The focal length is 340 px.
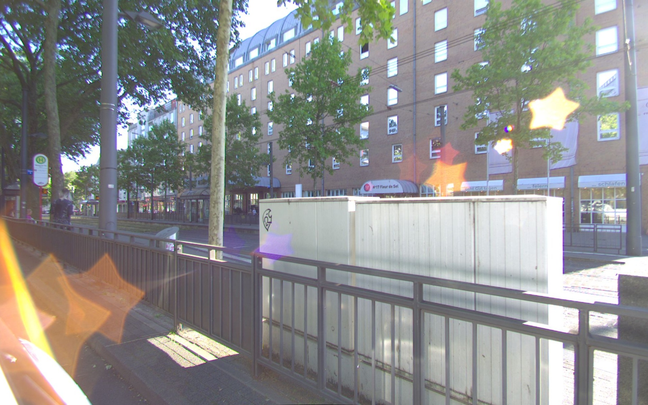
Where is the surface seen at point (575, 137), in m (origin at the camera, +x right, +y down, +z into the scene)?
(14.46, -3.49, 18.94)

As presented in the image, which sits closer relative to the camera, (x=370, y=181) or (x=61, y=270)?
(x=61, y=270)

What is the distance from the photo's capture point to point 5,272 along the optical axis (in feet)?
26.2

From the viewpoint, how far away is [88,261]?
6051 millimetres

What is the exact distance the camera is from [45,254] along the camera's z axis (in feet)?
29.0

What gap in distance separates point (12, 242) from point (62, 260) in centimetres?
1013

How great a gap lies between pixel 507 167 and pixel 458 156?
6998 millimetres

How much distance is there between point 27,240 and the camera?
11.1 m

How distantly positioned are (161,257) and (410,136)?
26395mm

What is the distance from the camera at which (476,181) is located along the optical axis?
27.2 meters

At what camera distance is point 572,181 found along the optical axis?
22.9 meters

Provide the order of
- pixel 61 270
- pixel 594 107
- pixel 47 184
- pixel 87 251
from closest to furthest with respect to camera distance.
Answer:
pixel 87 251 → pixel 61 270 → pixel 594 107 → pixel 47 184

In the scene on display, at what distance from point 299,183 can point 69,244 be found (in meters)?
34.8

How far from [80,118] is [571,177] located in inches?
1241

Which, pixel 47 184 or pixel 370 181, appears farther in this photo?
pixel 370 181

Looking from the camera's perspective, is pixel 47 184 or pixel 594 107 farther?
pixel 47 184

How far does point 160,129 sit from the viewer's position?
3851cm

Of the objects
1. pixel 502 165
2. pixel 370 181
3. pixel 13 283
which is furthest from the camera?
pixel 370 181

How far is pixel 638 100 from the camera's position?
1153 cm

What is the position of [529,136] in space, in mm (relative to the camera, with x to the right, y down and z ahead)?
(7060, -2113, 11279)

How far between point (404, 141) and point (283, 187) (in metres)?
17.8

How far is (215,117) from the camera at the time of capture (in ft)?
13.8

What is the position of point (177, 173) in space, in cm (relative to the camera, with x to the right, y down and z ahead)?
(-1786, -335, 4259)
